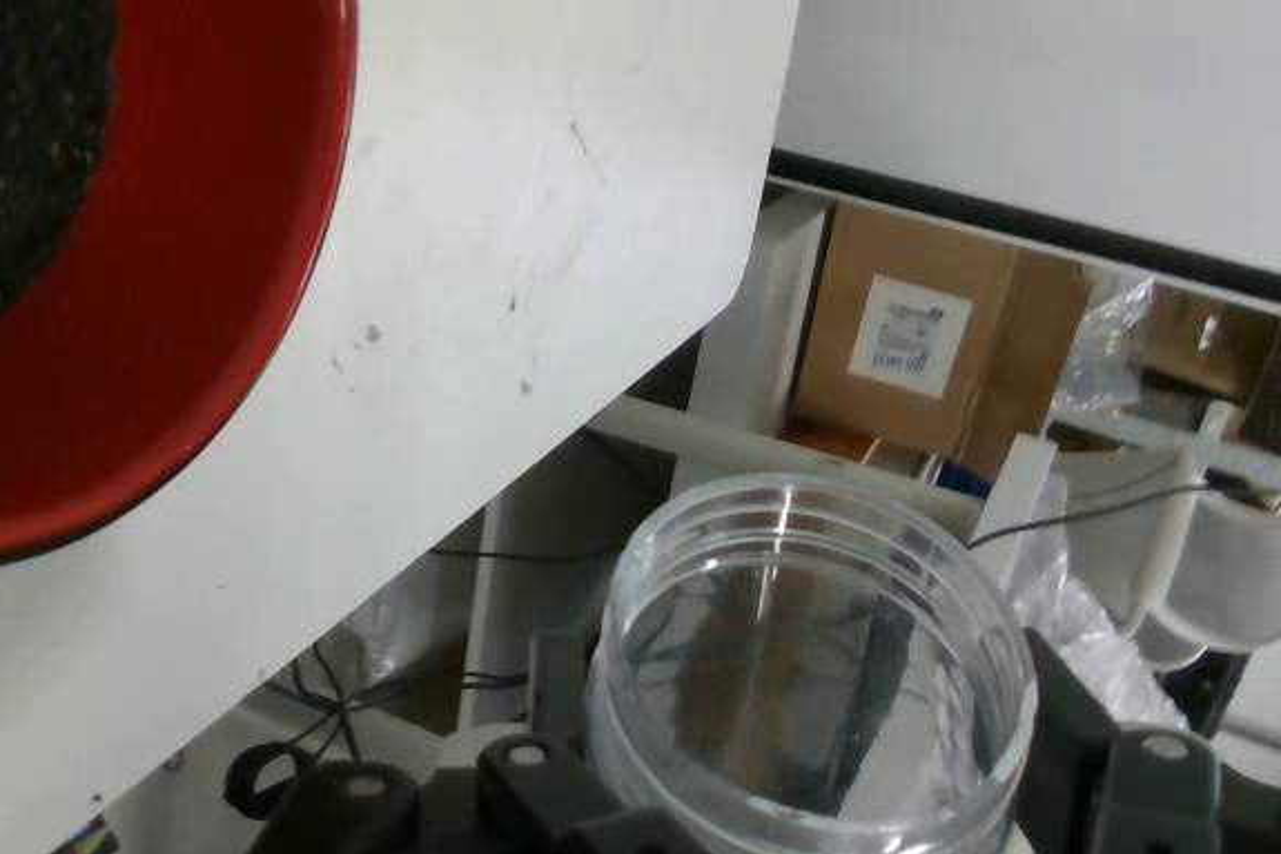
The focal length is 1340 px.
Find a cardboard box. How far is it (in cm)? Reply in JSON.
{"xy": [941, 328], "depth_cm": 130.5}
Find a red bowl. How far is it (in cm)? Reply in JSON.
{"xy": [5, 444], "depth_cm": 24.4}
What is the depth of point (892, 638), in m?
0.212
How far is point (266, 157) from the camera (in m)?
0.275
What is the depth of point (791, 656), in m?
0.217
